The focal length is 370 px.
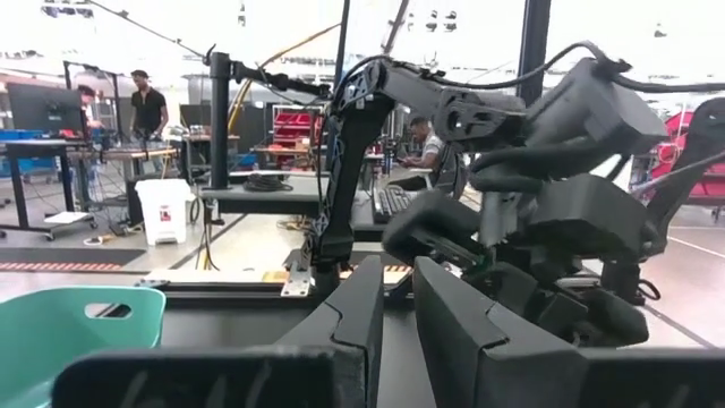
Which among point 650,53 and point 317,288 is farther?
point 650,53

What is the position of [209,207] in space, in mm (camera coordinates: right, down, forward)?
(-478, 2, 1115)

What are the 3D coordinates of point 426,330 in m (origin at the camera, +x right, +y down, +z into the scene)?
(0.015, 0.030, 0.090)

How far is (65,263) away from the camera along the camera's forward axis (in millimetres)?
2960

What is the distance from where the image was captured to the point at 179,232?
3.57 metres

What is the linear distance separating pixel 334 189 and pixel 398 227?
1.269 ft

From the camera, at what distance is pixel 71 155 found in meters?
3.72

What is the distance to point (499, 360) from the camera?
0.178ft

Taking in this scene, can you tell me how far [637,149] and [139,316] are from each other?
22.10 inches

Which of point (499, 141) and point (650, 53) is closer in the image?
point (499, 141)

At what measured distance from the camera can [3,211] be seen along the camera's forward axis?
4004 mm

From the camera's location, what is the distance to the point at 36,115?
3413mm

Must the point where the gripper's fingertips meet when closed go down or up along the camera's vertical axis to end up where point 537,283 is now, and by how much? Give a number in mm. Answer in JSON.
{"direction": "down", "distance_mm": 32}

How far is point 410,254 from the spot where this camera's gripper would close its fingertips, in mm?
147

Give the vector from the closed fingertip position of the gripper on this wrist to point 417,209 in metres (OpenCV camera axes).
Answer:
(0.022, -0.018, 0.117)

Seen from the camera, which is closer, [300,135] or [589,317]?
[589,317]

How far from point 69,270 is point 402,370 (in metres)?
3.34

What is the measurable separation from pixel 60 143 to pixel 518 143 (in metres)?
4.55

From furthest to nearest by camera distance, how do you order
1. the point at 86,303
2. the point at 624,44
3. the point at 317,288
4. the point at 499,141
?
1. the point at 624,44
2. the point at 317,288
3. the point at 86,303
4. the point at 499,141

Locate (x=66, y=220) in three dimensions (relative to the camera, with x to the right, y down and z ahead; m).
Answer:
(-3.033, 0.132, 3.675)

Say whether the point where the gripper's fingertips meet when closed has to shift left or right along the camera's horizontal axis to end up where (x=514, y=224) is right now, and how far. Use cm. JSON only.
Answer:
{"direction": "right", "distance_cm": 9.0}

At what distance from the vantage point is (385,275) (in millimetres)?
811

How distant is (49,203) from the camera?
13.420 ft

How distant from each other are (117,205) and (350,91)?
455.2 centimetres

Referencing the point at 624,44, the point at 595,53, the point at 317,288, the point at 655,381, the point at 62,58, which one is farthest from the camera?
the point at 62,58

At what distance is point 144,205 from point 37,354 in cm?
339.1

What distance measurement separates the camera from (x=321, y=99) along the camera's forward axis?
3.867 feet
